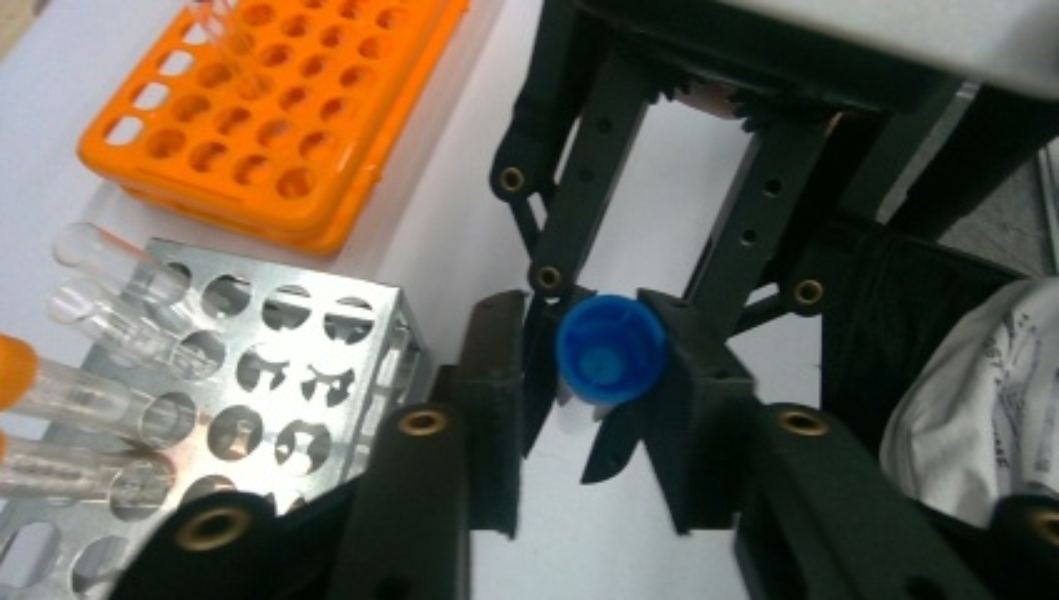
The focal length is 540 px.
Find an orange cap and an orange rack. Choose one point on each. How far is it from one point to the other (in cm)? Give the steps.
Orange cap: pixel (21, 361), depth ≈ 14.1 cm
Orange rack: pixel (258, 161), depth ≈ 25.7 cm
Offset in the image plane ≈ 8.2 cm
Depth offset = 25.7 - 14.1 = 11.6 cm
Distance = √(offset in the image plane² + depth offset²) = √(8.2² + 11.6²) = 14.2 cm
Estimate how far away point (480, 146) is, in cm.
32.2
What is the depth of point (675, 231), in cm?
30.7
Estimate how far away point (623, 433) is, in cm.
12.8
